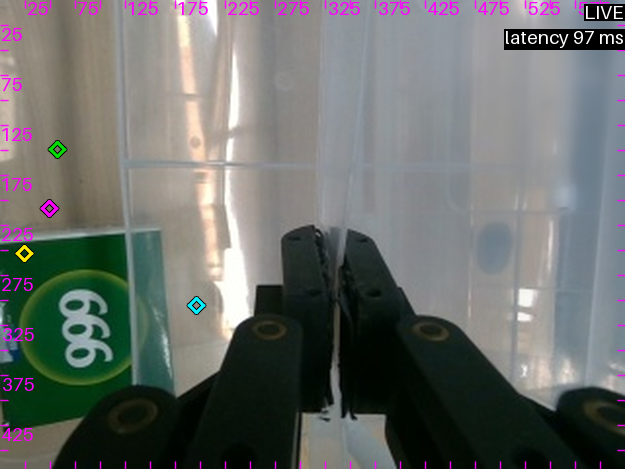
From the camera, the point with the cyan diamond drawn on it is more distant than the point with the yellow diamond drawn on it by 9.1 cm.
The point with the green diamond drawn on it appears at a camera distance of 24.2 cm.
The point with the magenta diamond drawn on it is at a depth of 24.3 cm.
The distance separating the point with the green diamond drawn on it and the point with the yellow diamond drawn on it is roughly 9.7 cm.
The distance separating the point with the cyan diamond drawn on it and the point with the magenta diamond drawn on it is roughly 10.5 cm.
